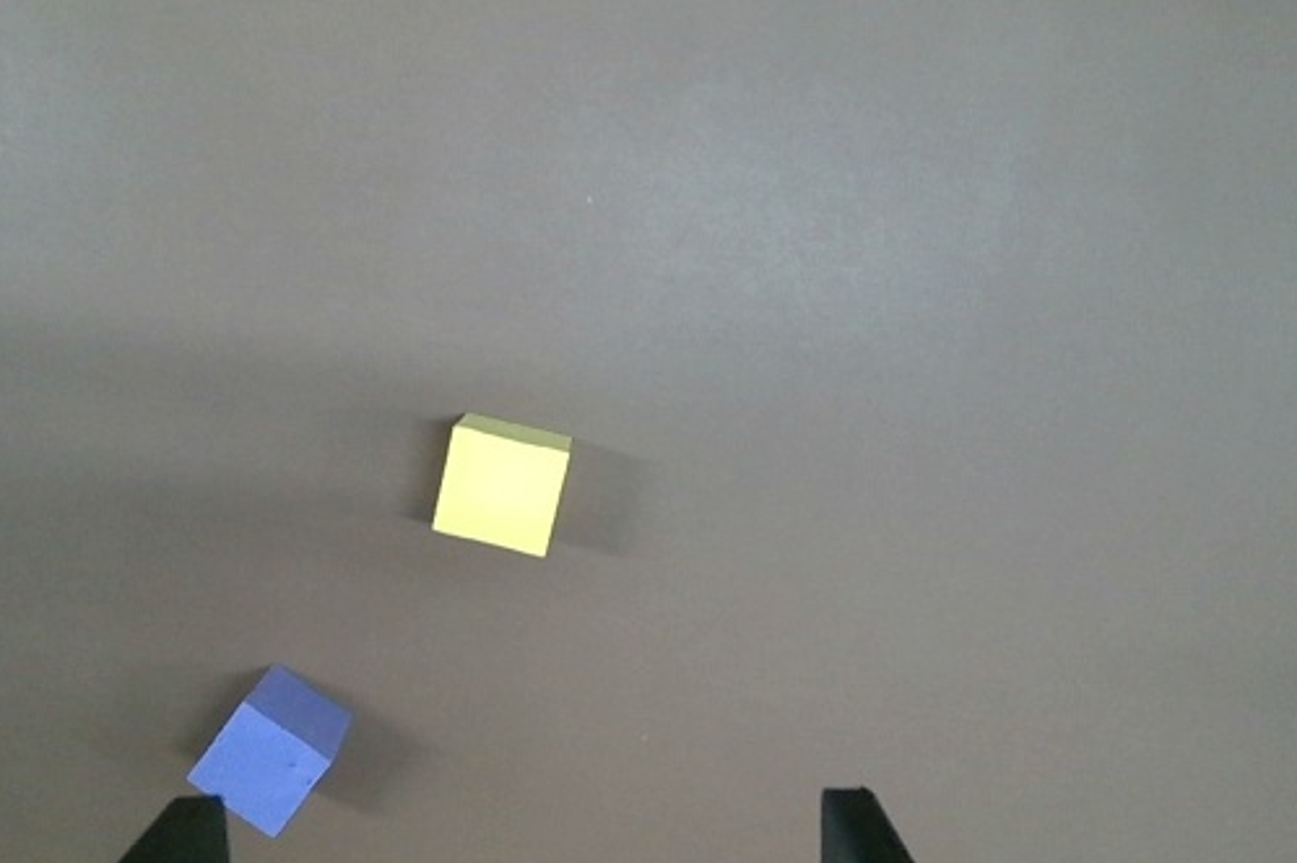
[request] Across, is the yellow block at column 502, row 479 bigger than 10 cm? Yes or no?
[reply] no
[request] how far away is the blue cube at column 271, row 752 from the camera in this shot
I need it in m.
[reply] 0.562 m
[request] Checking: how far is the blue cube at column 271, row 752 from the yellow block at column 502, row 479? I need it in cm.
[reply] 20.4 cm
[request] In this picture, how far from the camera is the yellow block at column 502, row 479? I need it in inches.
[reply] 21.3 in
